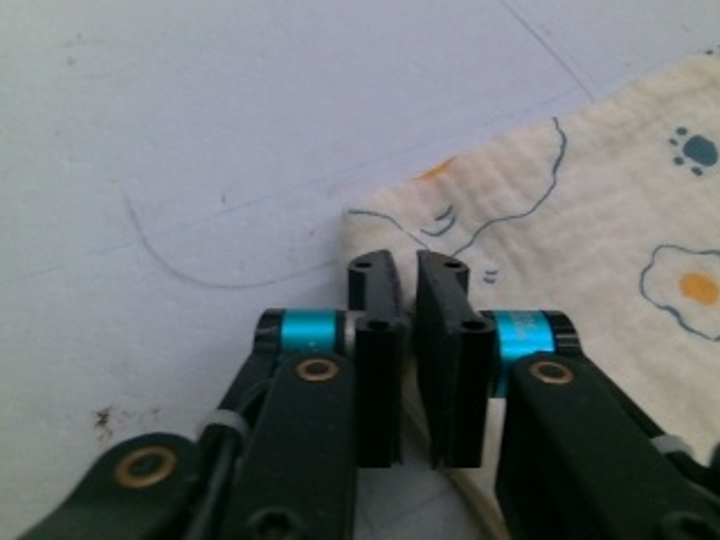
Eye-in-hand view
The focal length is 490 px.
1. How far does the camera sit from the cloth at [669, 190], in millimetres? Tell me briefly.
Relative to the camera, the cloth at [669, 190] sits at a depth of 144 mm.
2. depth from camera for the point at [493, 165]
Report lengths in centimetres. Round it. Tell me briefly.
In this image, the depth of the point at [493, 165] is roughly 14 cm.
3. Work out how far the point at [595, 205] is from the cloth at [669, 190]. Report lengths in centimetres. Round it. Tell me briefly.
A string stretched from the point at [595, 205] to the cloth at [669, 190] would measure 3 cm.
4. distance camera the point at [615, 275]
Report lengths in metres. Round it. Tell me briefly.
The point at [615, 275] lies at roughly 0.13 m from the camera.
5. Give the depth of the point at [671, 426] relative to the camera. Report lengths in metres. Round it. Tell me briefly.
Measured from the camera, the point at [671, 426] is 0.11 m away.
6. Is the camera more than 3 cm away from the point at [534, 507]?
Yes
